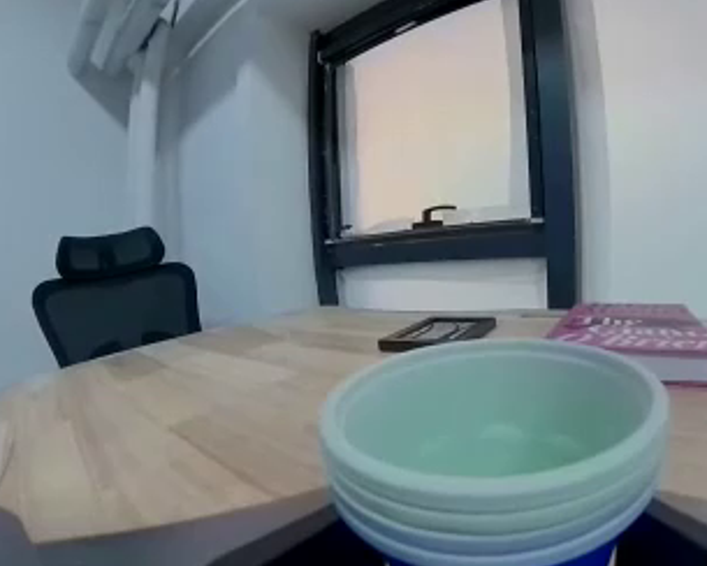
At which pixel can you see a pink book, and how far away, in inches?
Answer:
(x=633, y=335), 9.8 inches
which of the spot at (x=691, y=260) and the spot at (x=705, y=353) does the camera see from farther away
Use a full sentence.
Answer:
As for the spot at (x=691, y=260) and the spot at (x=705, y=353), the farther away is the spot at (x=691, y=260).
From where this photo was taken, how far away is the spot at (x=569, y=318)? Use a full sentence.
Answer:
In camera coordinates, the spot at (x=569, y=318) has a depth of 13.5 inches.
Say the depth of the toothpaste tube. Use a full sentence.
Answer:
I can't tell, because I don't see any toothpaste tube.
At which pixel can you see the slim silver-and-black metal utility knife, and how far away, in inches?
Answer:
This photo doesn't show any slim silver-and-black metal utility knife.
